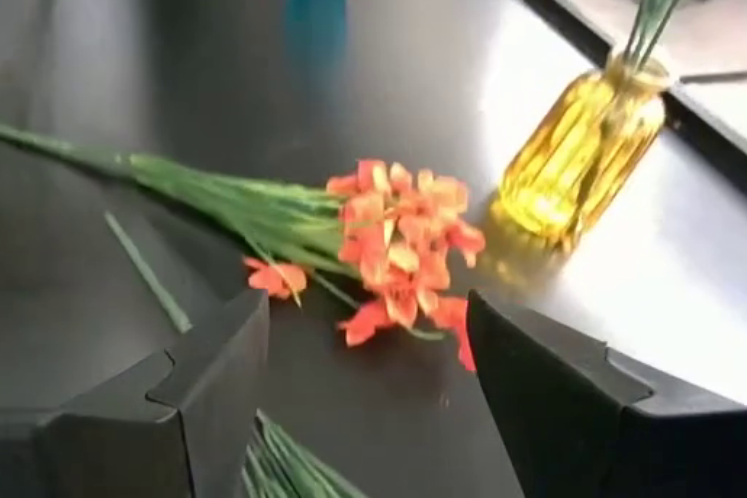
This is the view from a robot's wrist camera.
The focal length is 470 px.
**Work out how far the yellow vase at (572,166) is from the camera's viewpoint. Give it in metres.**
0.258

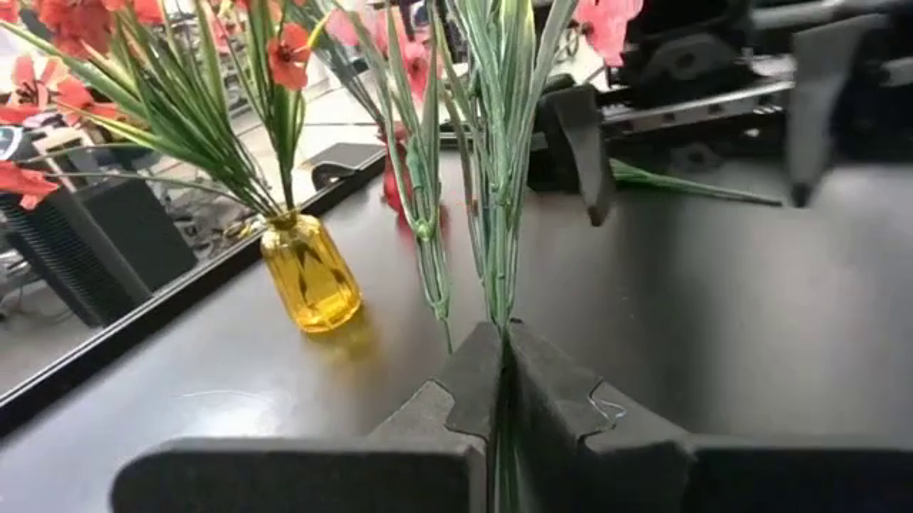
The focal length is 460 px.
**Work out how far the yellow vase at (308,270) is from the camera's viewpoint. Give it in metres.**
0.383

